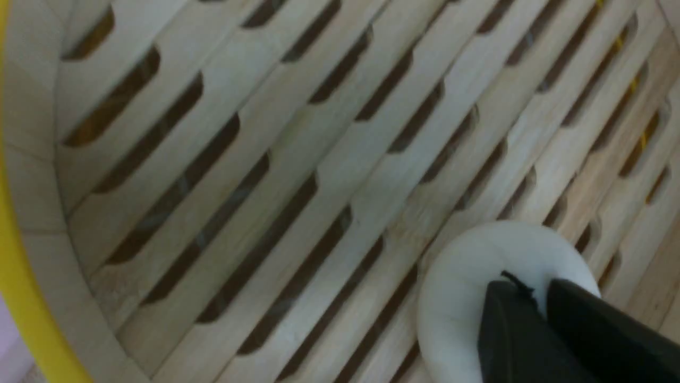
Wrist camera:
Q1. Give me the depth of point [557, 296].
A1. about 0.106 m

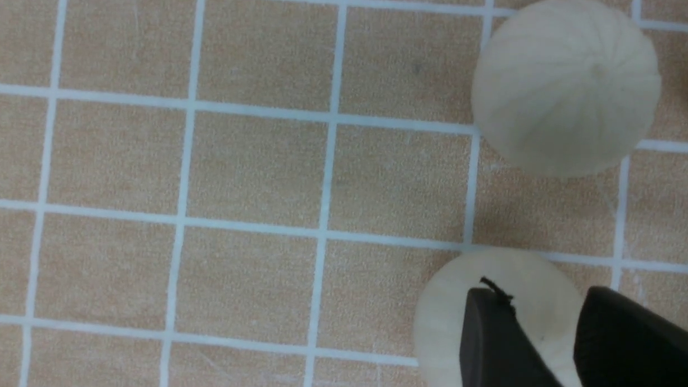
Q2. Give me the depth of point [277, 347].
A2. about 0.167 m

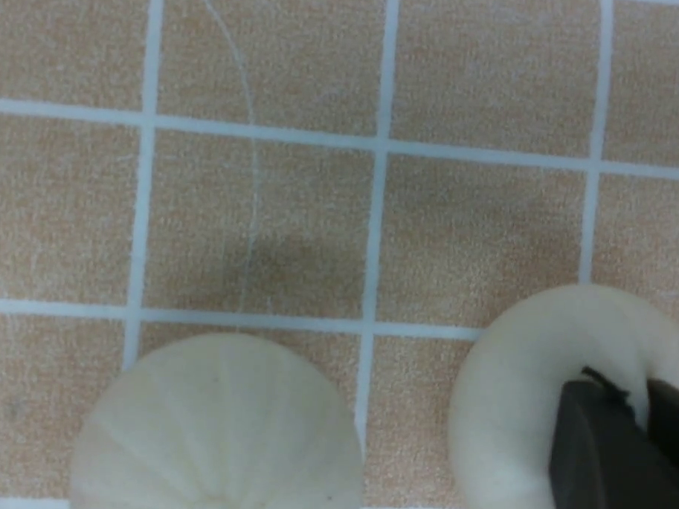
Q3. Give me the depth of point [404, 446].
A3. about 0.143 m

